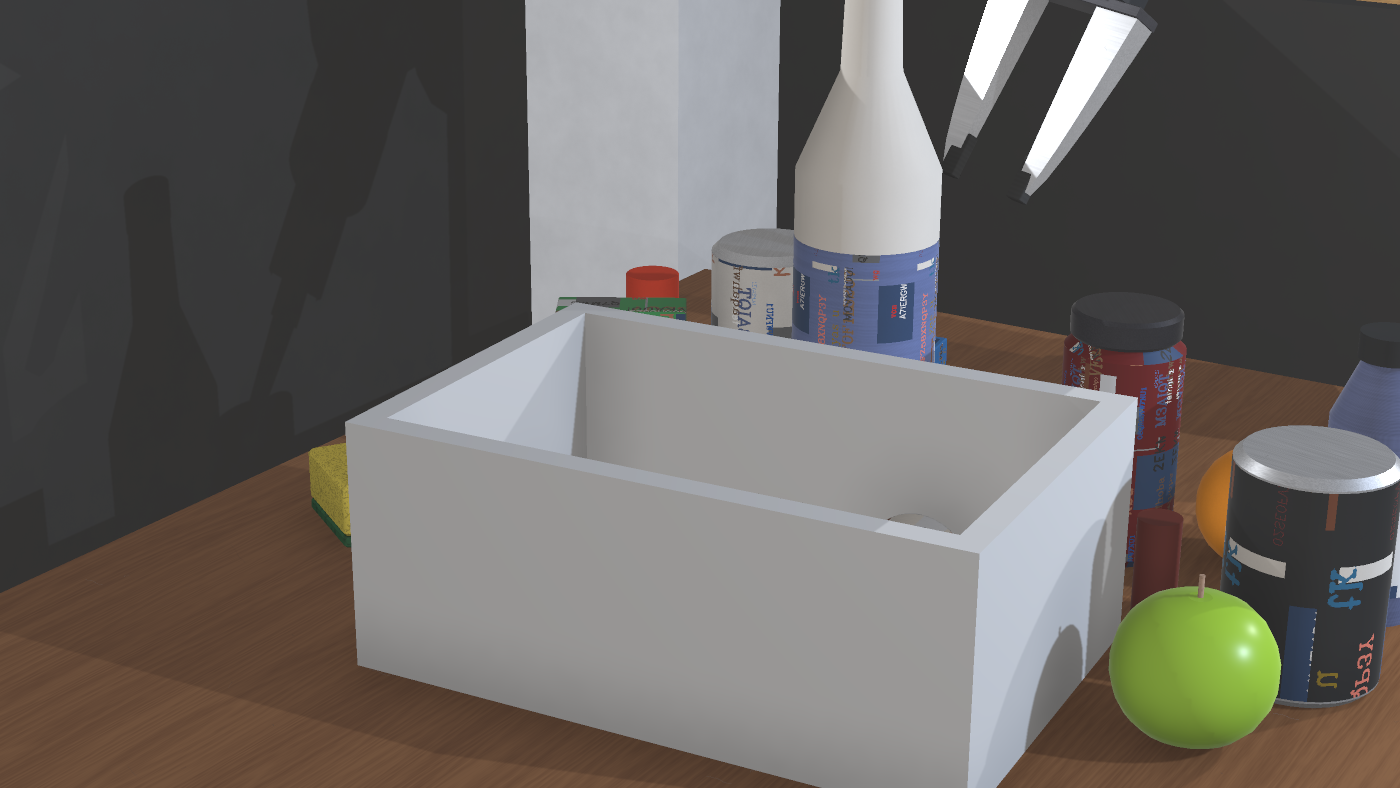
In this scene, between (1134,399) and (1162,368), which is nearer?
(1134,399)

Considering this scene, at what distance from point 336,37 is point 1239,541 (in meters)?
0.756

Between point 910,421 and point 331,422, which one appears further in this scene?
point 331,422

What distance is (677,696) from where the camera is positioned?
959mm

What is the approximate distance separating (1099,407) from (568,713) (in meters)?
0.276

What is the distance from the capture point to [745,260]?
1241 mm

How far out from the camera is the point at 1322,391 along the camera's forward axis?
55.07 inches

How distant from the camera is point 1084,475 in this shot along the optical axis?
97.9cm

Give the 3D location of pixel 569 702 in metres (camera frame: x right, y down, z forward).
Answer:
(-0.057, 0.135, 0.988)

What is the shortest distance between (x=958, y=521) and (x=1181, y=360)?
142mm

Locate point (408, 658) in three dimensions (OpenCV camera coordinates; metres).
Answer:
(-0.133, 0.120, 1.025)

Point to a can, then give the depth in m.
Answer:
(1315, 554), 0.978 m

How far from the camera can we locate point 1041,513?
93.2cm

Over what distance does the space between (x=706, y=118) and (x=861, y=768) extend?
6.550 ft

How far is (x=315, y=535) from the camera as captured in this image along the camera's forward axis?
1181 mm

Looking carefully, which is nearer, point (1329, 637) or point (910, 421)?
point (1329, 637)

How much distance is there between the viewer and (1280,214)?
152.5cm

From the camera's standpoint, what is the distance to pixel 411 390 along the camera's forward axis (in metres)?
1.040
